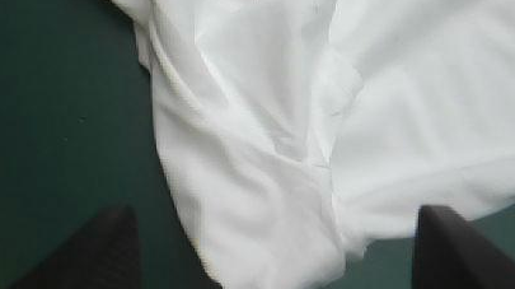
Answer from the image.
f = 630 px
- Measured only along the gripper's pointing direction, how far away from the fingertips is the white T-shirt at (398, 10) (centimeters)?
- Something like 28.4cm.
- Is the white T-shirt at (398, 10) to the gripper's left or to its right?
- right
